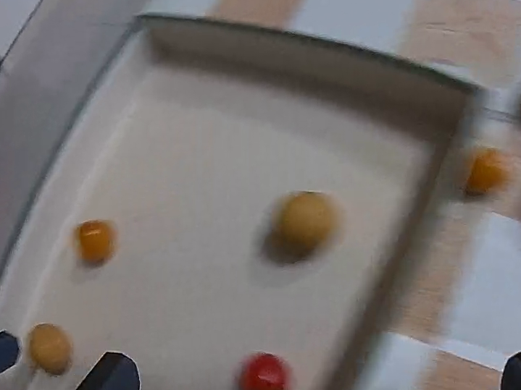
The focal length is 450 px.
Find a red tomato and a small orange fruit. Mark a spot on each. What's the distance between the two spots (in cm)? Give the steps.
Red tomato: at (263, 383), depth ≈ 17.4 cm
Small orange fruit: at (94, 236), depth ≈ 21.5 cm
Gap across the image ≈ 11.3 cm
Depth gap = 21.5 - 17.4 = 4.1 cm
Distance = √(gap across the image² + depth gap²) = √(11.3² + 4.1²) = 12.0 cm
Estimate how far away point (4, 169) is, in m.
1.165
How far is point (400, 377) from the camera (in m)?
0.178
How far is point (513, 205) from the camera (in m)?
0.183
